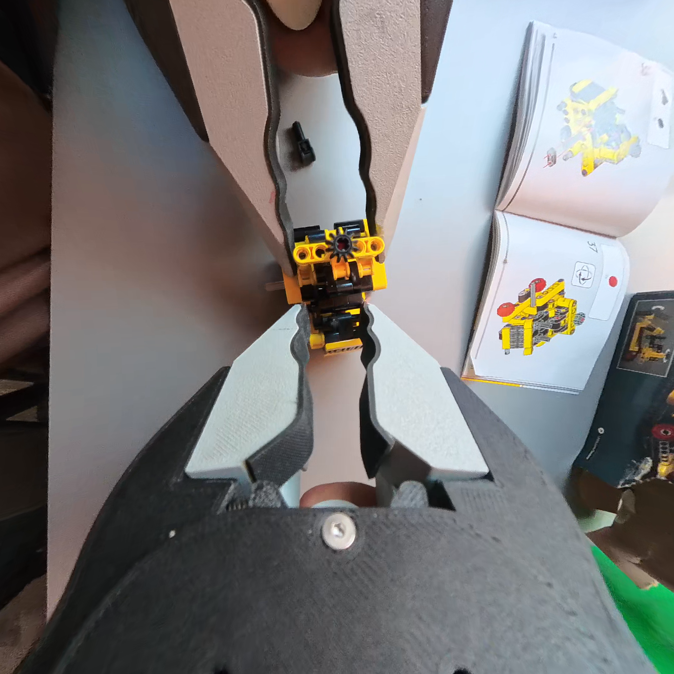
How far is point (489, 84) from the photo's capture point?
7.31 inches

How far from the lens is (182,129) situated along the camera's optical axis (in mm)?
164

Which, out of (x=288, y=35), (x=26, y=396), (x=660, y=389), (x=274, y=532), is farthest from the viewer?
(x=26, y=396)

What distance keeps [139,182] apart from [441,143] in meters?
0.188

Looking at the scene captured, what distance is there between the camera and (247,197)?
116 millimetres

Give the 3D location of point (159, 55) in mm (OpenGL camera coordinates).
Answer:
(-56, 89, -89)

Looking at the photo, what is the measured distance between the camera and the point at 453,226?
0.193 meters

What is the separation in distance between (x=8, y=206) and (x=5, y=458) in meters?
0.192

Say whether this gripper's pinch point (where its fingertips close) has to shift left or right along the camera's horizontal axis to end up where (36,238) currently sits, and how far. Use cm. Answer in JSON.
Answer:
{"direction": "left", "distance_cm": 16.8}

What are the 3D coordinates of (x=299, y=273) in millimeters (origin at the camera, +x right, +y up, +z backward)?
(-18, 31, -140)

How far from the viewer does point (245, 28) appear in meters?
0.086

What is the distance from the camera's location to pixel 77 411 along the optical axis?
0.173 meters

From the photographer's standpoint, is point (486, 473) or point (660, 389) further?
point (660, 389)

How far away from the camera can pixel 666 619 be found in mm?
171

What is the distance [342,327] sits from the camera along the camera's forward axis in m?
0.144

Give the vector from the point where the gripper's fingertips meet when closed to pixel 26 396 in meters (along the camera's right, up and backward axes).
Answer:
(-0.315, -0.075, -0.135)

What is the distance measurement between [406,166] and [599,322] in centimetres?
19.2

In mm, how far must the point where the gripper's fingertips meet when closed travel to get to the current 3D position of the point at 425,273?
79

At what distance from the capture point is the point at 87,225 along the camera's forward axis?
163 millimetres

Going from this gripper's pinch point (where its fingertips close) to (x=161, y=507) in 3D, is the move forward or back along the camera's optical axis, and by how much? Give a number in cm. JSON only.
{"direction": "back", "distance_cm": 9.6}

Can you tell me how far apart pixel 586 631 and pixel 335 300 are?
0.123 metres

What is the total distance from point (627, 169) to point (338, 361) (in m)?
0.222

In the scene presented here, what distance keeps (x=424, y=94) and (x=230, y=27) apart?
65 millimetres

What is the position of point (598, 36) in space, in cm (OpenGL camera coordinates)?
(17.7, 20.3, -19.1)

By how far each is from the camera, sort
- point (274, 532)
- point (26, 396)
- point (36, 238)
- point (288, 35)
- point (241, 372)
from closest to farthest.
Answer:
point (274, 532)
point (241, 372)
point (288, 35)
point (36, 238)
point (26, 396)

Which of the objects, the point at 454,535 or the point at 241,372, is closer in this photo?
the point at 454,535
